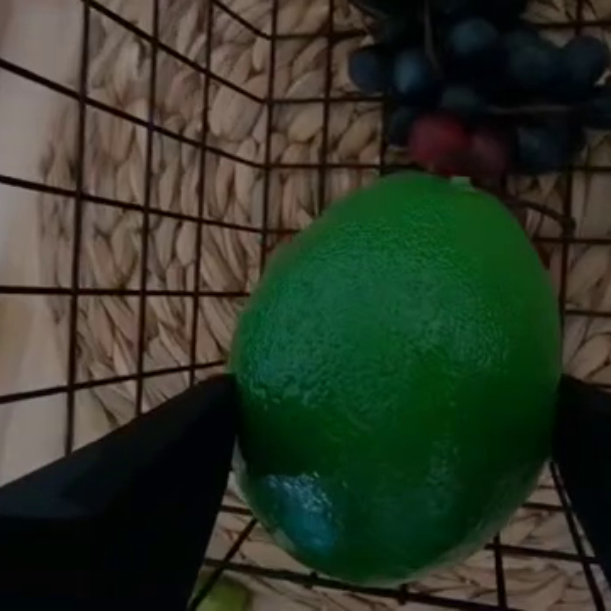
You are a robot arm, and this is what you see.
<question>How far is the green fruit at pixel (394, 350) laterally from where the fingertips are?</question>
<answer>Left by 0.3 cm</answer>
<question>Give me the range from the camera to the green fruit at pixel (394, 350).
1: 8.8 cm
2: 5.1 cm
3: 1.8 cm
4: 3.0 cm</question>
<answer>1: 8.8 cm</answer>
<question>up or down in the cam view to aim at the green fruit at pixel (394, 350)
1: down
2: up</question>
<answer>2: up</answer>
